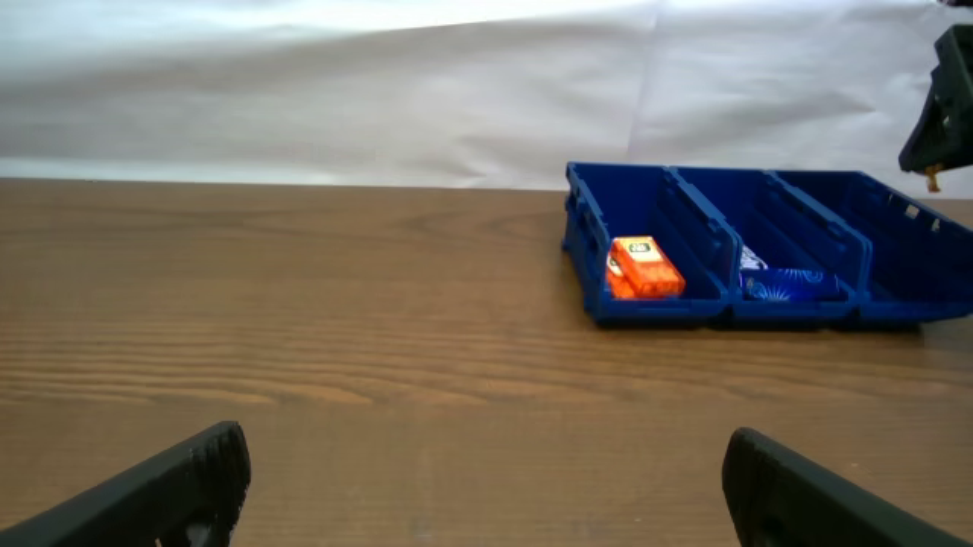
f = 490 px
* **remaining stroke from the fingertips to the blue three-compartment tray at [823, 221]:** 31.8 cm
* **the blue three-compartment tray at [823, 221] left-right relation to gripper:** right
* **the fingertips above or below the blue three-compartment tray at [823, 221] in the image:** below
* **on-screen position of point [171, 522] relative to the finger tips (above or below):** below
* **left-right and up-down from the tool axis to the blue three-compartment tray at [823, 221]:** 25.9 cm to the right and 6.3 cm down
